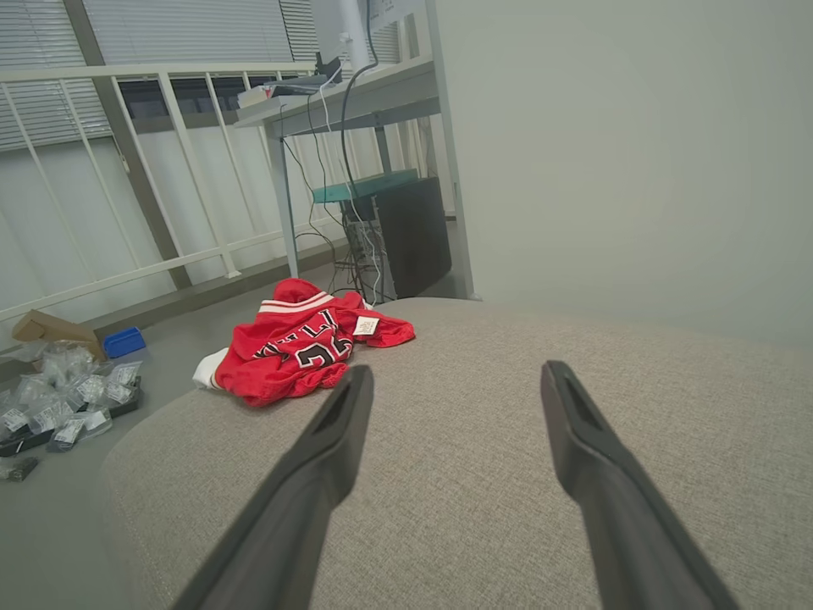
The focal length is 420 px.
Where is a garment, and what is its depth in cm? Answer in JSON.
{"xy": [284, 357], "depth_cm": 45.1}
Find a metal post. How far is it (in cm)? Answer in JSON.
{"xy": [205, 197], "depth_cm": 216.4}
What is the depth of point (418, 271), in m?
1.891
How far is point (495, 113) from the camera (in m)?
0.790
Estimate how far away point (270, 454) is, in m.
0.353
